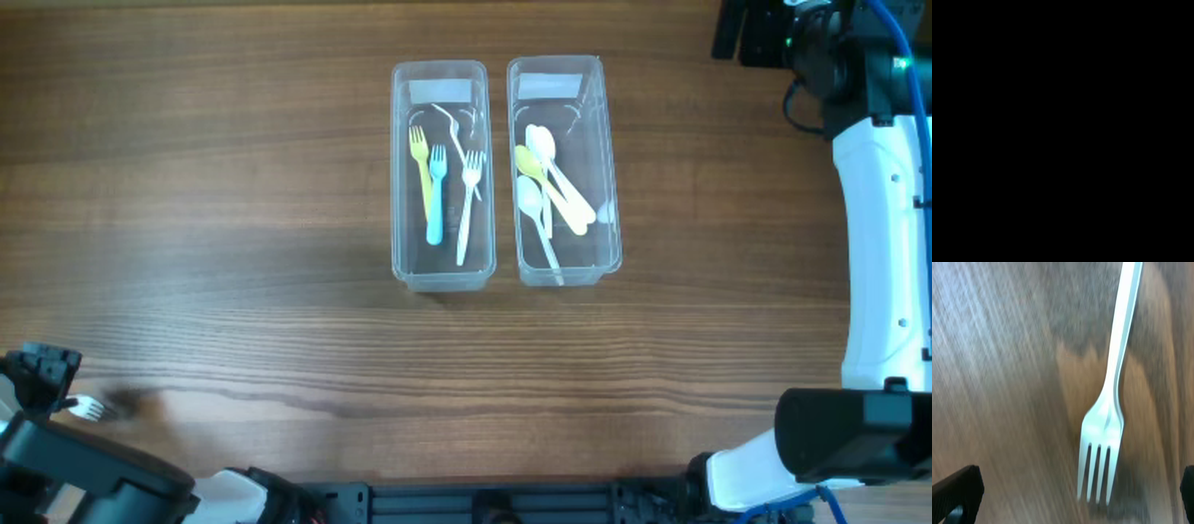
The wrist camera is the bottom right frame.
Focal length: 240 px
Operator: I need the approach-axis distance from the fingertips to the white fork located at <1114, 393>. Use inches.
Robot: 2.5
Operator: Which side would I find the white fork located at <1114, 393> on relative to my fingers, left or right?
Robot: right
